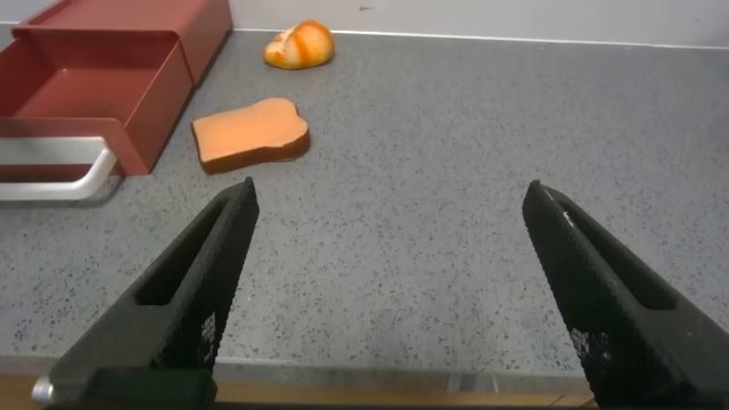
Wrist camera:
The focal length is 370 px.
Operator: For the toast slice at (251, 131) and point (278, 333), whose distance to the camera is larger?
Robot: The toast slice at (251, 131).
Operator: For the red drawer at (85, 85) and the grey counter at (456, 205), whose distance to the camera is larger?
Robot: The red drawer.
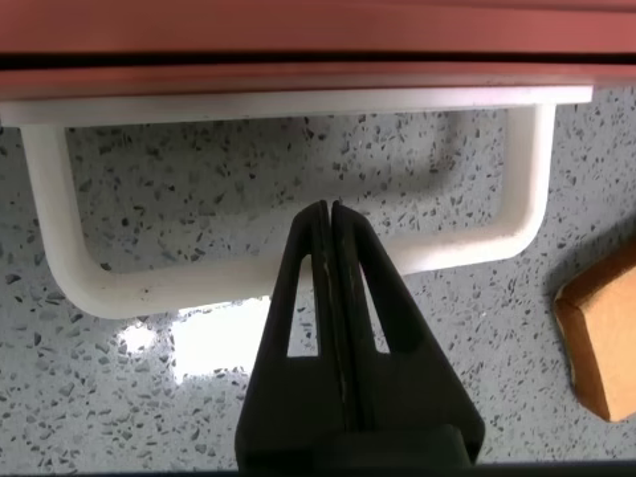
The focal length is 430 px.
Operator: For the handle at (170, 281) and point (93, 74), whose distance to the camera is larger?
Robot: The handle at (170, 281).
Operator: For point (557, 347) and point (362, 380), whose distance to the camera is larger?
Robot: Point (557, 347).
